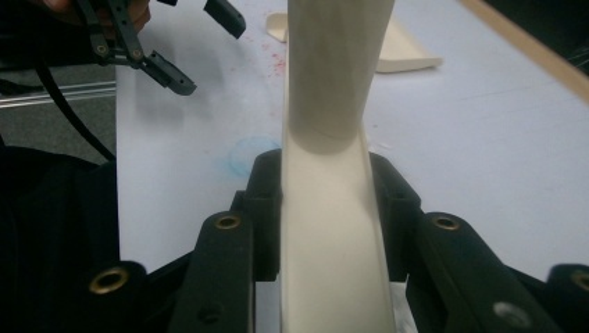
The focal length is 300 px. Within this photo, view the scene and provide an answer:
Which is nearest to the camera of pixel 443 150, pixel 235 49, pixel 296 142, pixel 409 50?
pixel 296 142

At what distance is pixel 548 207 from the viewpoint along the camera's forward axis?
25.1 centimetres

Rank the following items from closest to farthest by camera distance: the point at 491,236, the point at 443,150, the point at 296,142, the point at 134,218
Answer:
1. the point at 296,142
2. the point at 134,218
3. the point at 491,236
4. the point at 443,150

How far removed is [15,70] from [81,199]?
54.13 inches

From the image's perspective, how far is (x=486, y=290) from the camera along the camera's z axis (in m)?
0.05

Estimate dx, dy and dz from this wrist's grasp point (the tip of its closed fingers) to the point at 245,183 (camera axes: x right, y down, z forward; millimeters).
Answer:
(-46, 7, 119)

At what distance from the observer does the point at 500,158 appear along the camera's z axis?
27.9 centimetres

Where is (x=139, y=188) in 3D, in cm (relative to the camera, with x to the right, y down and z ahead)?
(-11.2, 1.6, 21.9)

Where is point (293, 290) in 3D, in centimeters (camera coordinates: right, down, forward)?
(0.0, 3.0, 7.3)

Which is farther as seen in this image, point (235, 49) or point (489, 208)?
point (235, 49)

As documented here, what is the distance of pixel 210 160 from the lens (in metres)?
0.24

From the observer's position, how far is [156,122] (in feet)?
0.84

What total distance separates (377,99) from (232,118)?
0.483 ft

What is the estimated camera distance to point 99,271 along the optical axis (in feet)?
0.20

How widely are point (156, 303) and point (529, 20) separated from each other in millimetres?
1760

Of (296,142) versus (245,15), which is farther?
(245,15)

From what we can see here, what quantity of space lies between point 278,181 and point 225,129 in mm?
184

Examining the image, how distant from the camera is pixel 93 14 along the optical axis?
213 mm

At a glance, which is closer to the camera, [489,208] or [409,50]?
[489,208]

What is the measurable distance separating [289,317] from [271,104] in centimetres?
23.7

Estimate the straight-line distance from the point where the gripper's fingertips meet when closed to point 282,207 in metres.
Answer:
0.03

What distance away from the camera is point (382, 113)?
0.30 m

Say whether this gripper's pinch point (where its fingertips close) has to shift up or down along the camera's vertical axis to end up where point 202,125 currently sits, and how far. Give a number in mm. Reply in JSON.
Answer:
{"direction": "up", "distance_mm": 42}

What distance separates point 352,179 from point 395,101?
0.803 feet

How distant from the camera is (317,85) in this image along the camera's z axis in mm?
82

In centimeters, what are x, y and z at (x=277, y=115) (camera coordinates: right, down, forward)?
(-1.5, -4.6, 27.8)

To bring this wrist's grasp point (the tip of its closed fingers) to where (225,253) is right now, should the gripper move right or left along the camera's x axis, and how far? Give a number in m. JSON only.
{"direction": "left", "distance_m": 0.023}
